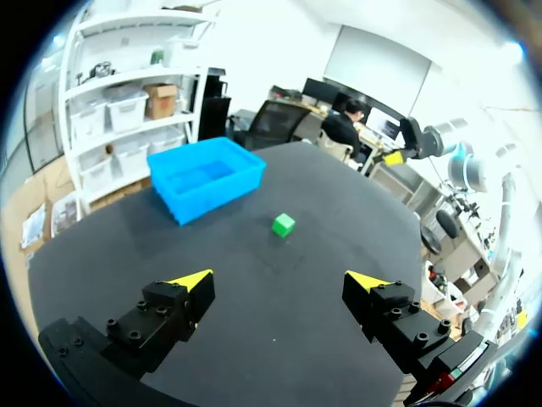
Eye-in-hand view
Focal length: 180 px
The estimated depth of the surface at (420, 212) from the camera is 2.13 m.
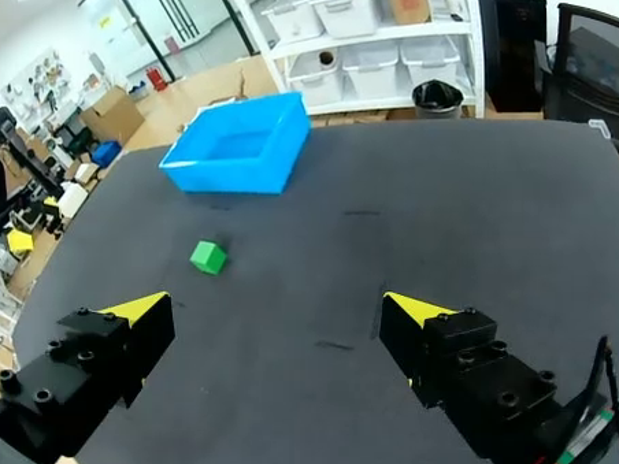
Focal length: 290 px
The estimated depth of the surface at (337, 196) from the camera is 0.37 m.
